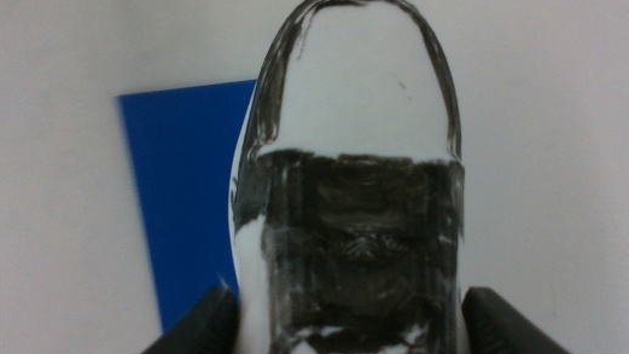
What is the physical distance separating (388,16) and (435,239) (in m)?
0.105

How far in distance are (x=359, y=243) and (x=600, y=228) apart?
0.221 meters

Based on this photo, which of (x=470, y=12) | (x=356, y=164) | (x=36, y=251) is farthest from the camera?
(x=470, y=12)

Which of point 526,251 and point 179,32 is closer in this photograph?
point 179,32

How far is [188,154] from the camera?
234mm

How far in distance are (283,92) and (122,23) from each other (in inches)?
5.73

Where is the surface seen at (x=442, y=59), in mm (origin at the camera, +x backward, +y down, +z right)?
(-256, -55, 60)

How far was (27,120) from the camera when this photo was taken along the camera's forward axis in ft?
0.730

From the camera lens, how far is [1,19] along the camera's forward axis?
0.220m

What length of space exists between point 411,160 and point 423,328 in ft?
0.105

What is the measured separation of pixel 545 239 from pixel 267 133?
0.665ft

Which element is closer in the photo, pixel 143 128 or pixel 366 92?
pixel 366 92

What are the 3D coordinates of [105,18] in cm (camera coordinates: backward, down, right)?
(-22.7, -6.5, -8.6)

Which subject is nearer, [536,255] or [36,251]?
[36,251]

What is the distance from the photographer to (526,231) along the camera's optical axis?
0.267 m

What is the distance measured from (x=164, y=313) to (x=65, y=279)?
43 mm

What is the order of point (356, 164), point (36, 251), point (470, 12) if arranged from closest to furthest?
point (356, 164) < point (36, 251) < point (470, 12)

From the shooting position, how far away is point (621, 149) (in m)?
0.275

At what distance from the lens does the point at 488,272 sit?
0.263 m

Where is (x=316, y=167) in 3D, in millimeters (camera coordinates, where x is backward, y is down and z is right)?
(-104, -2, 0)

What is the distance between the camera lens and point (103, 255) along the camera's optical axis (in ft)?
0.753

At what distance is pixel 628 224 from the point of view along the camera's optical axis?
10.90 inches

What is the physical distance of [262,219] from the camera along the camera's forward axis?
0.351 ft
